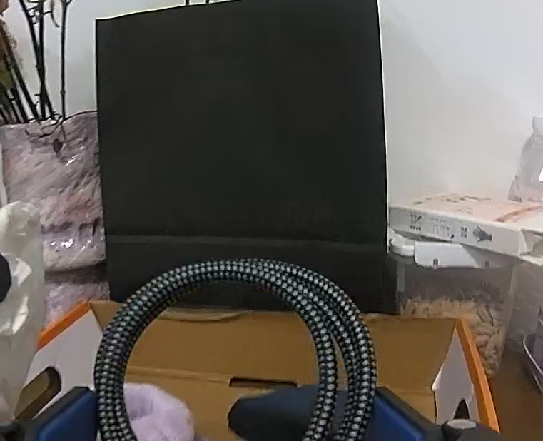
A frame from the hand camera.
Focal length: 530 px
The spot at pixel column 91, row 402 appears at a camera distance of 119 millimeters.
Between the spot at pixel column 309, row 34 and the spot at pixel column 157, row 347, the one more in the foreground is the spot at pixel column 309, row 34.
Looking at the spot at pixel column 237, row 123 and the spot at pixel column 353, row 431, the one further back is the spot at pixel column 237, row 123.
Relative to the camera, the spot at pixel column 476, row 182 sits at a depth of 496 millimeters.
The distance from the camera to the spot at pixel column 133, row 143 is 450 millimeters.
